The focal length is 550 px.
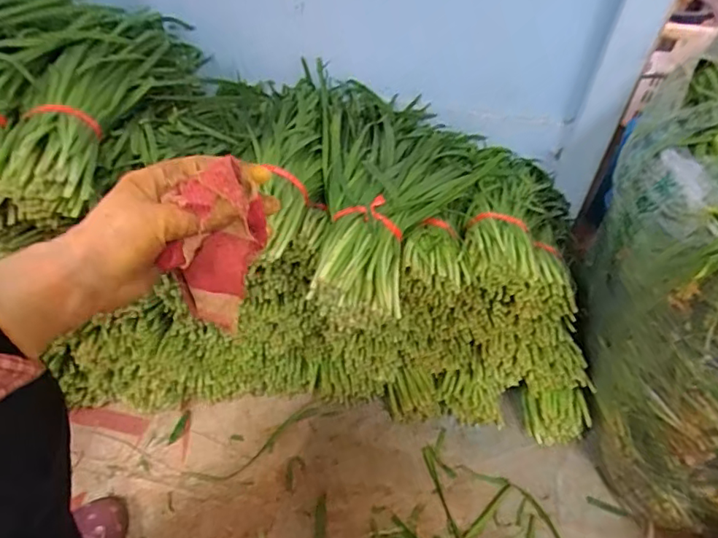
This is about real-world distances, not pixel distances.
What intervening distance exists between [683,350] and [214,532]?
0.635m

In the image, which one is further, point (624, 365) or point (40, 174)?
point (624, 365)

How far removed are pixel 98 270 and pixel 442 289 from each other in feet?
1.506

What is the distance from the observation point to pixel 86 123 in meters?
0.631

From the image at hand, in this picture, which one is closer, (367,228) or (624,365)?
(367,228)

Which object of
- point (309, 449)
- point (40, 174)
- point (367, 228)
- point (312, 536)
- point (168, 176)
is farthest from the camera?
point (309, 449)

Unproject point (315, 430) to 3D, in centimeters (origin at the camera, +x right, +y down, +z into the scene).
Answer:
(-6.7, 25.0, 84.7)

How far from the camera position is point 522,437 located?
855 mm

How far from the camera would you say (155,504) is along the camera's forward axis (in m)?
0.768

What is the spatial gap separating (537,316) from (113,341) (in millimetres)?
604

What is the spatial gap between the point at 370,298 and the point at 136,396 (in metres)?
0.429

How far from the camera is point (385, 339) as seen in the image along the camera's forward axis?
0.812 metres

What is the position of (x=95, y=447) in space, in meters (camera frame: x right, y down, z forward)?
(-0.392, 0.267, 0.817)

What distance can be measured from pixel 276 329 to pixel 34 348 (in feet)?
1.510

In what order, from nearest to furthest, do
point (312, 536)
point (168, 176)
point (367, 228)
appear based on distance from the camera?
point (168, 176) < point (367, 228) < point (312, 536)

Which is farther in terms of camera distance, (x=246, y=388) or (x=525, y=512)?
(x=246, y=388)

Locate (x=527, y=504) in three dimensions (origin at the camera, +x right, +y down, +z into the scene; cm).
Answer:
(24.5, 34.2, 79.4)

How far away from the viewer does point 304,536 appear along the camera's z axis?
746mm

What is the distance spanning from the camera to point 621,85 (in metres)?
0.846

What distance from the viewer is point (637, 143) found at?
2.393ft

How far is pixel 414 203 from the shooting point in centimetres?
73.6

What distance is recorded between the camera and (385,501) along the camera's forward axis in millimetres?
787

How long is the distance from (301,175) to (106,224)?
0.407 meters
